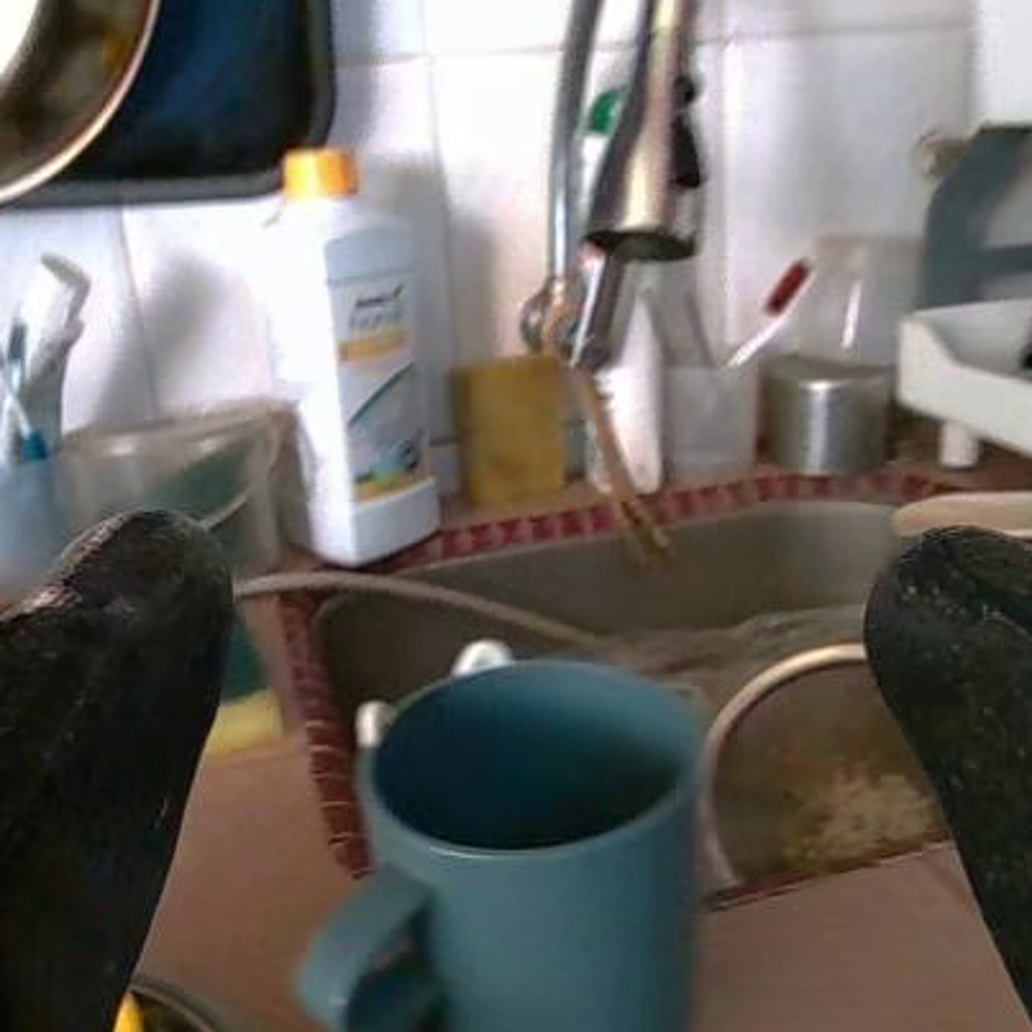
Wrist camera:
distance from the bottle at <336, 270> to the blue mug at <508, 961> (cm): 38
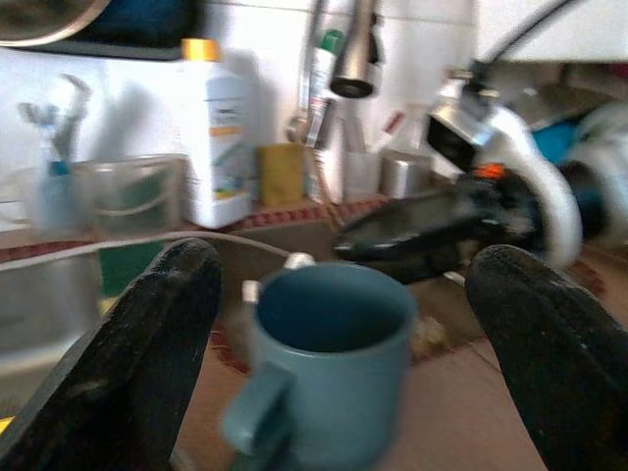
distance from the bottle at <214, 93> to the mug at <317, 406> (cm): 38
